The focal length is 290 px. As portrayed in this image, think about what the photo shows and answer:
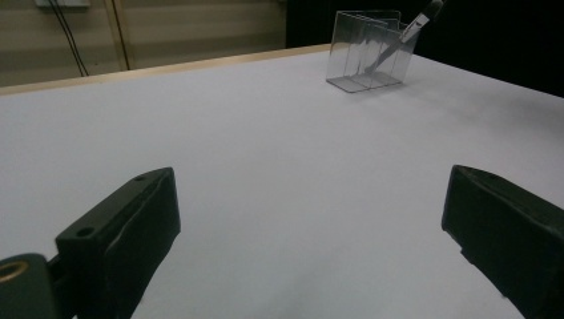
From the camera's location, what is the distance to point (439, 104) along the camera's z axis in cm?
42.0

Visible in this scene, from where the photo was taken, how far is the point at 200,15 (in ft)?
4.809

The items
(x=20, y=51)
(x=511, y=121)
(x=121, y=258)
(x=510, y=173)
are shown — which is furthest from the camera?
(x=20, y=51)

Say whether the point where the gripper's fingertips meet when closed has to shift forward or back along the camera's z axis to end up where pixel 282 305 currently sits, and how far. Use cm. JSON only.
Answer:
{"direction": "forward", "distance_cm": 5.0}

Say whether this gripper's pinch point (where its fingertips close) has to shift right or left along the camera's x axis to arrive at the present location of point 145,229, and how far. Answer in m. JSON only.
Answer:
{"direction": "left", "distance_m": 0.044}

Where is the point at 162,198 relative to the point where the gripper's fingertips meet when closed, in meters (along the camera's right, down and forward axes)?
(-0.043, 0.003, -0.033)

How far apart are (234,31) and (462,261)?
5.504 ft

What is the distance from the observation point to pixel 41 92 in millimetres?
337

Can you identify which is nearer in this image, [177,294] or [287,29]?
[177,294]

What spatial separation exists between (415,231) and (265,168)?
133mm

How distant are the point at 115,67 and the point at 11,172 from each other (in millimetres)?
1328

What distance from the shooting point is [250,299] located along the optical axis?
0.164m

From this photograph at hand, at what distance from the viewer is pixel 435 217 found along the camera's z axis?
23.1 cm

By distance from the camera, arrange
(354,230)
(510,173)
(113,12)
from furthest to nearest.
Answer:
1. (113,12)
2. (510,173)
3. (354,230)

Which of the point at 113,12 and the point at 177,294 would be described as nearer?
the point at 177,294

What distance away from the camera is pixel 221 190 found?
23.4cm

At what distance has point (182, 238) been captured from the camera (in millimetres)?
193

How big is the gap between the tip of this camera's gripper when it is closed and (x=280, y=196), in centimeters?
12.5

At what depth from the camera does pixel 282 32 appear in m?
1.833

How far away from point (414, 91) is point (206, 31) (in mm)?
1362

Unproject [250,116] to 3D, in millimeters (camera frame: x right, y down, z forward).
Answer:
(-37, -51, 339)

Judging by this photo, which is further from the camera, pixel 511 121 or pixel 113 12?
pixel 113 12

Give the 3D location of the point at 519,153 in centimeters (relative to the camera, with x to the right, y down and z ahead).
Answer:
(27.1, -0.7, 32.7)

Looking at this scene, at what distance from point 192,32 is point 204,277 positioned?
5.117ft

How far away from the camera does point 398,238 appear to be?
0.210m

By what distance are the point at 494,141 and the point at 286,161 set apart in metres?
0.261

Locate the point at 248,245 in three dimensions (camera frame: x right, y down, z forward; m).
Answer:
(-0.023, 0.057, 0.194)
